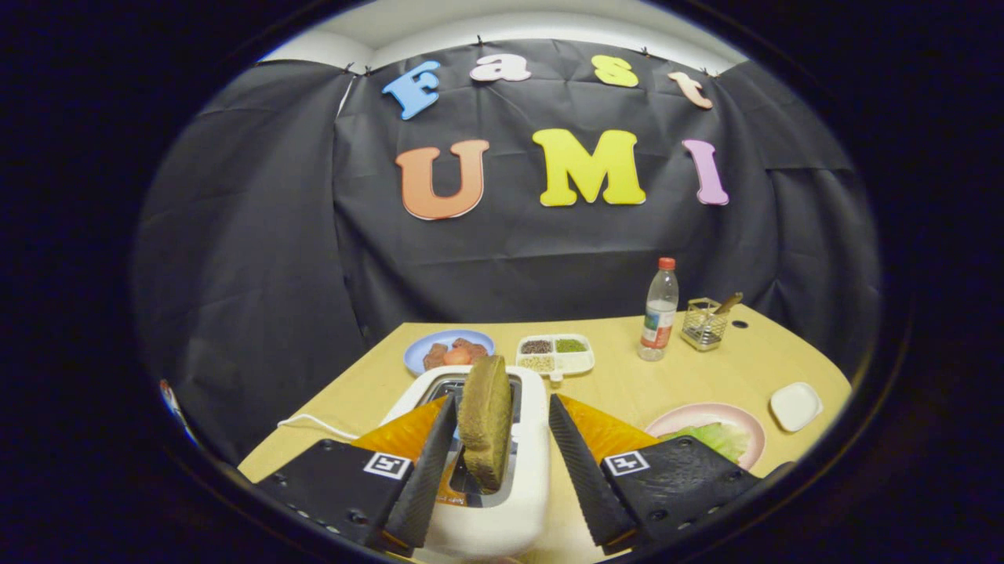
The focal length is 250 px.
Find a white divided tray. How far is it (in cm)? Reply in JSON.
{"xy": [555, 355], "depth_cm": 49.8}
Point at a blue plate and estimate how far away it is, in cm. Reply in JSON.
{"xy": [427, 344], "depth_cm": 58.3}
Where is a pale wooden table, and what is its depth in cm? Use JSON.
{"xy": [627, 384], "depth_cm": 38.4}
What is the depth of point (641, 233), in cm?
74.0
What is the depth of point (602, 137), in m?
0.66
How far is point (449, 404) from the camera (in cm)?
12.3
